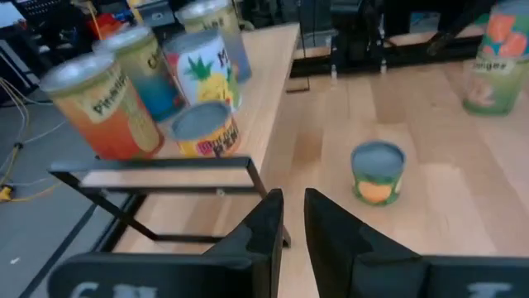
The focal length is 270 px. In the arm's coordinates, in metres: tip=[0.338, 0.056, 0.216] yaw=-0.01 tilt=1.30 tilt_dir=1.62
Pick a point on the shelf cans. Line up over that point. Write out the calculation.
Shelf cans: at (103, 112)
Where the gripper would land: below the picture
Error right in the picture ≈ -0.161 m
Error up in the picture ≈ 0.137 m
Picture right, in the arm's axes = (cos(yaw), sin(yaw)) = (cos(-0.01), sin(-0.01)) = (1.000, -0.010)
Picture up, in the arm's axes = (-sin(yaw), cos(yaw)) = (0.010, 1.000)
Move = error right × picture right + error up × picture up = -0.161 × (1.000, -0.010) + 0.137 × (0.010, 1.000) = (-0.160, 0.139) m
Target = tip + move = (0.338, 0.056) + (-0.160, 0.139) = (0.178, 0.195) m
Distance to move = √((-0.160)² + 0.139²) = 0.212 m
Lined up already (within 0.02 m)? 0.212 ≥ 0.02, so no
